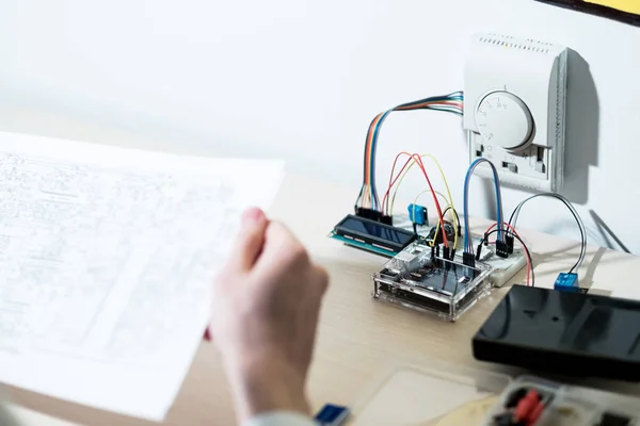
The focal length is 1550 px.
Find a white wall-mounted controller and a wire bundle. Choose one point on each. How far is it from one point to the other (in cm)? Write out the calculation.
White wall-mounted controller: at (516, 109), depth ~ 120.2 cm
Wire bundle: at (372, 142), depth ~ 126.7 cm
Offset across the image ~ 11.2 cm
Depth offset = 126.7 - 120.2 = 6.5 cm
Total distance = sqrt(offset across the image**2 + depth offset**2) = sqrt(11.2**2 + 6.5**2) = 12.9 cm
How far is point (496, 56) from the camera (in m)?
1.20
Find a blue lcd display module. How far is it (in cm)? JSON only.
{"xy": [372, 235], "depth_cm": 124.0}
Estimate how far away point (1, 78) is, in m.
1.56
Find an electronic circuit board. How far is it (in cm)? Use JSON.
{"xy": [431, 282], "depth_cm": 117.1}
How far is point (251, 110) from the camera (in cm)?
139.7
